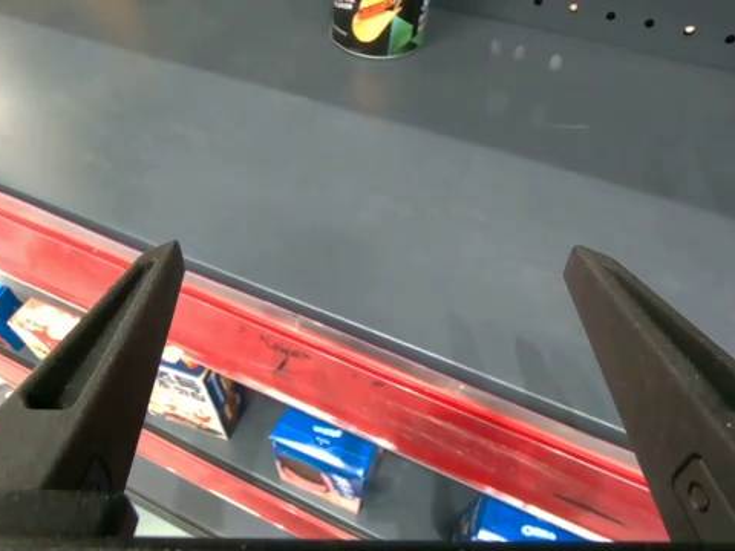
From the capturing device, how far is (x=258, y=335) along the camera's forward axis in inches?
9.08

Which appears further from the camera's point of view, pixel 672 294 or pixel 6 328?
pixel 6 328

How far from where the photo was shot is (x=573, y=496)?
0.207 meters

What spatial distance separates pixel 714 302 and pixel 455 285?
0.121 metres

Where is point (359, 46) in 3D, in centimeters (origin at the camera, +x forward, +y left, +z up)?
(33.6, 0.6, 15.5)

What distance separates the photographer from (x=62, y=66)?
1.011 ft

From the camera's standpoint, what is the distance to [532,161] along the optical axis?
11.27 inches

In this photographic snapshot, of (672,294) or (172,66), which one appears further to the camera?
(172,66)

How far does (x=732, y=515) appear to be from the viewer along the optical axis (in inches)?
2.83

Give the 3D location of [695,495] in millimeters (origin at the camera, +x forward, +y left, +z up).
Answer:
(80, -51, -34)

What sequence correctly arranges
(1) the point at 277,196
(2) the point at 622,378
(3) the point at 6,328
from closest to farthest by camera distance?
(2) the point at 622,378 → (1) the point at 277,196 → (3) the point at 6,328

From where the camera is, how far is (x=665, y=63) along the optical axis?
350 millimetres

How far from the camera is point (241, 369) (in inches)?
9.83

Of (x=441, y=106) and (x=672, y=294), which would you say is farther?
(x=441, y=106)

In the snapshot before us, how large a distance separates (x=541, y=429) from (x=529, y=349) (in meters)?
0.034

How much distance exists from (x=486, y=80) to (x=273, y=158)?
0.502ft

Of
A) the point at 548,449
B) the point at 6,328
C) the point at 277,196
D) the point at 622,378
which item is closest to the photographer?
the point at 622,378

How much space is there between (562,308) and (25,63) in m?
0.356

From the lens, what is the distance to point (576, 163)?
0.288m

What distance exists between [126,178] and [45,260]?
0.060 m

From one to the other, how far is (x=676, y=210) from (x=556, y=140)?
0.075 meters

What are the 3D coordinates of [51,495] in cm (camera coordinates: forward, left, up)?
(5.9, 3.9, -2.7)

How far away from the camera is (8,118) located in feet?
0.908
